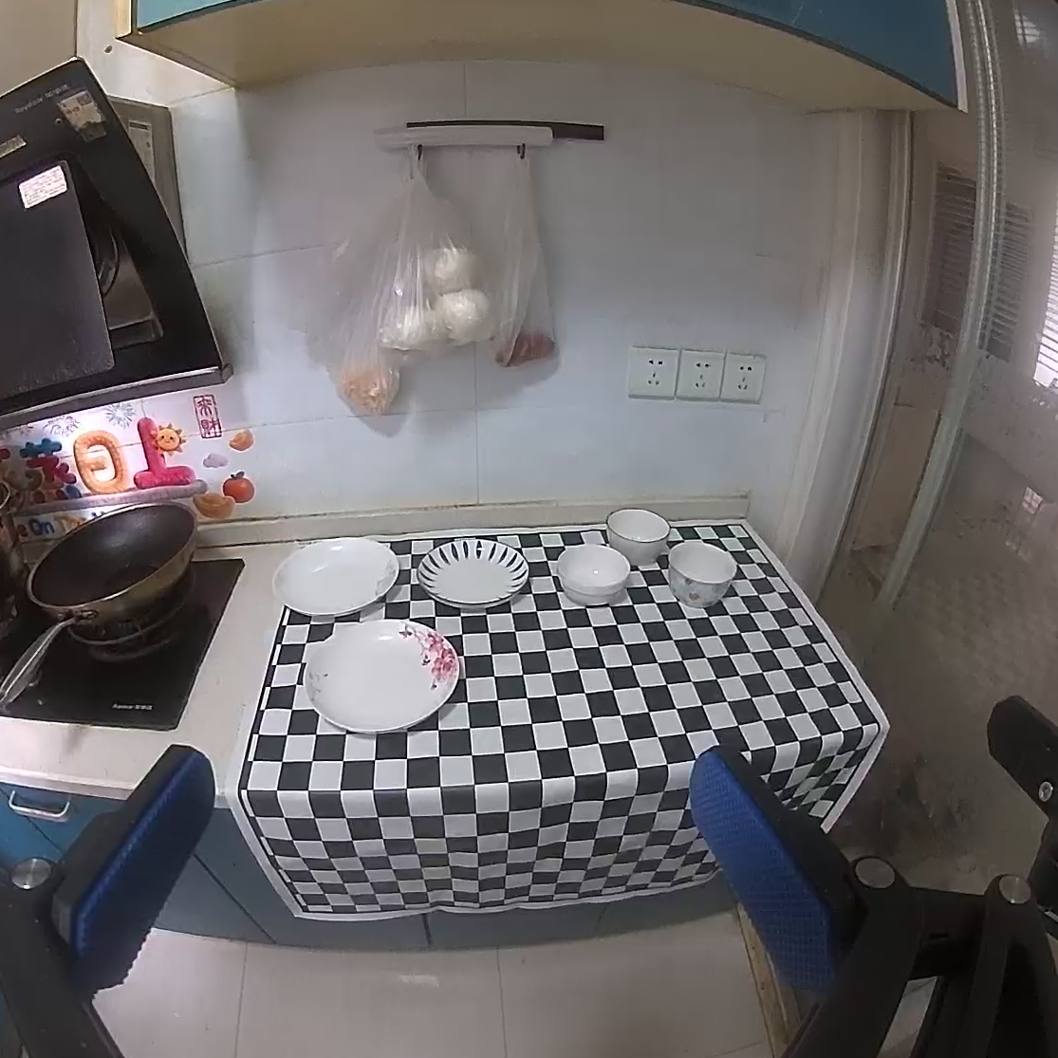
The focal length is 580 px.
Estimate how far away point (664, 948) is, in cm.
107.6
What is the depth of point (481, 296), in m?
0.754
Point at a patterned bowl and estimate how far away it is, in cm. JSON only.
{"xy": [702, 571], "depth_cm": 91.0}
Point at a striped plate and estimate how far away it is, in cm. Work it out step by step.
Location: (472, 571)
Endpoints: (417, 574), (528, 574)
Size in the image = 528 - 417 = 111 px
Actual size: about 18.3 cm
Depth = focal length * actual size / size in the image = 580 * 18.3 / 111 = 95.6 cm
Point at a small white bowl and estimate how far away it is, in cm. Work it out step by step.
Location: (593, 571)
Endpoints: (557, 574), (629, 574)
Size in the image = 629 - 557 = 72 px
Actual size: about 11.6 cm
Depth = focal length * actual size / size in the image = 580 * 11.6 / 72 = 93.4 cm
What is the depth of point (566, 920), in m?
0.985
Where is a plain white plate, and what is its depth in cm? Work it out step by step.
Location: (337, 576)
Endpoints: (274, 586), (397, 572)
Size in the image = sqrt((397 - 274)^2 + (586 - 572)^2) = 124 px
Actual size: about 21.1 cm
Depth = focal length * actual size / size in the image = 580 * 21.1 / 124 = 98.7 cm
